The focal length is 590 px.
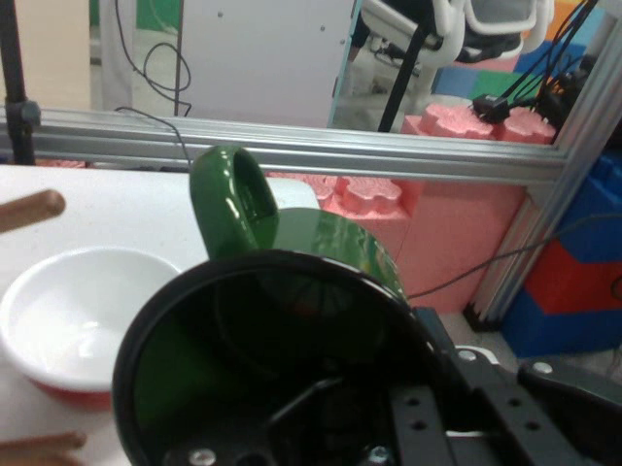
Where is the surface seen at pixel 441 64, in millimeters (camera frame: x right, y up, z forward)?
(385, 499, 1752)

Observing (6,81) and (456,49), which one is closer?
(6,81)

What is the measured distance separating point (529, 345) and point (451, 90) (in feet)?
4.55

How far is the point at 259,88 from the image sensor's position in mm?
1138

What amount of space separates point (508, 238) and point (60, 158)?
94.9 cm

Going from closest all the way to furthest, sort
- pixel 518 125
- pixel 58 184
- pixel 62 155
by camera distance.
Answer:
pixel 58 184, pixel 62 155, pixel 518 125

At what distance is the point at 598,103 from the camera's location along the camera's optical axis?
1.09 m

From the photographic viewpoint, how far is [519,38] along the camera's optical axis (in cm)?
190.4

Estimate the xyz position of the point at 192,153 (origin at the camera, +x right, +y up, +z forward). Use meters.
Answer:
(-0.186, 0.124, 0.924)

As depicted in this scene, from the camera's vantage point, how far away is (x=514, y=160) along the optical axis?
1121mm

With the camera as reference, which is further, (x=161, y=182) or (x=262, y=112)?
(x=262, y=112)

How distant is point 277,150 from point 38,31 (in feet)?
1.29

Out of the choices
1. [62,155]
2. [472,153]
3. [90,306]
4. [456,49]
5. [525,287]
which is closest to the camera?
[90,306]

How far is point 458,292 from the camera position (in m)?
1.46

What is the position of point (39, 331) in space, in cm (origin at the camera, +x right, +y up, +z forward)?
(-22.0, -8.0, 47.9)

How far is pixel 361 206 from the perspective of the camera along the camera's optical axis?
1.19m

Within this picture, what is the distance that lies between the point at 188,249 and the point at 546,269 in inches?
38.21

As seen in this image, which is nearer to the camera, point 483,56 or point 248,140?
point 248,140

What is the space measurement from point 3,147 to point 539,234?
103.1 centimetres

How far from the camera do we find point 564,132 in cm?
116.3

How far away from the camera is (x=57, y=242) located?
615 mm

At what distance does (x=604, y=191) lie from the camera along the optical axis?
3.759 ft

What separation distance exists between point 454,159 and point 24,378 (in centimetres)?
80.7
